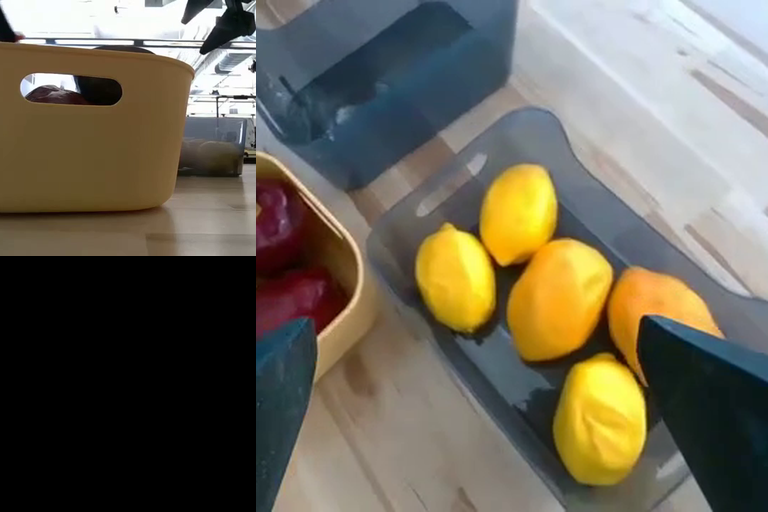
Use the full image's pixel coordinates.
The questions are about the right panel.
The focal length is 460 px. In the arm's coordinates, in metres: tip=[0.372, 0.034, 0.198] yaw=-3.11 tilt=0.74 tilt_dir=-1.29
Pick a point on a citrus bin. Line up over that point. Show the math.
Citrus bin: at (754, 334)
Where the gripper would land: (530, 394)
Error right in the image ≈ 0.114 m
Error up in the image ≈ 0.022 m
Image right, in the arm's axes = (cos(yaw), sin(yaw)) = (cos(-3.11), sin(-3.11)) = (-1.000, -0.032)
Image up, in the arm's axes = (-sin(yaw), cos(yaw)) = (0.032, -1.000)
Move = error right * image right + error up * image up = 0.114 * (-1.000, -0.032) + 0.022 * (0.032, -1.000) = (-0.113, -0.026) m
New position = tip + move = (0.372, 0.034) + (-0.113, -0.026) = (0.259, 0.008) m
Distance to move = sqrt((-0.113)^2 + (-0.026)^2) = 0.116 m
Lined up already (within 0.02 m)? 0.116 >= 0.02, so no
